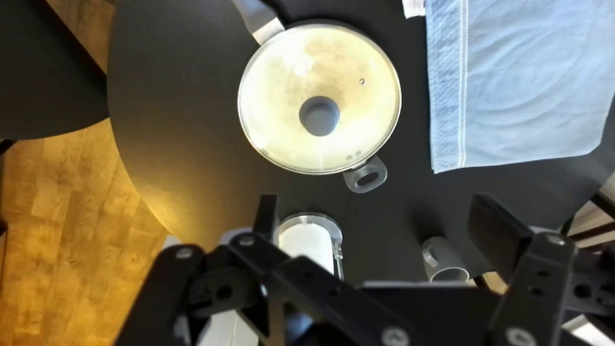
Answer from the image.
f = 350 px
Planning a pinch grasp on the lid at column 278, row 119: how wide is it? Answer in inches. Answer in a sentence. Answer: The real width of the lid at column 278, row 119 is roughly 10.5 in.
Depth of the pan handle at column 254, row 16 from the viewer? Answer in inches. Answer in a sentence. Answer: The pan handle at column 254, row 16 is at a depth of 20.9 in.
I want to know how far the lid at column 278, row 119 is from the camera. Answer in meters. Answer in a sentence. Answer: The lid at column 278, row 119 has a depth from the camera of 0.650 m.
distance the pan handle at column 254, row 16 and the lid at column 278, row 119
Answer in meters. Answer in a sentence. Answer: As the crow flies, the pan handle at column 254, row 16 to the lid at column 278, row 119 is 0.184 m.
